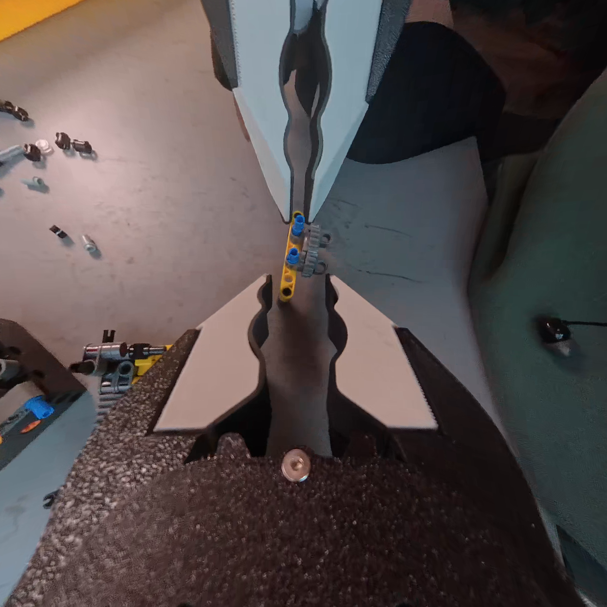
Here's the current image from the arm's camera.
the thin yellow beam at 288,279 → the point at 498,61 length	220.4 cm
nearest pick (the grey table at 147,98, the thin yellow beam at 288,279)	the thin yellow beam
the point at 437,10 z-depth	28.2 cm
the point at 16,57 depth from viewpoint	19.0 cm
depth at the dark grey gear at 310,249	12.8 cm
estimated depth of the point at 597,152	13.1 cm
the point at 256,140 depth estimate	12.6 cm
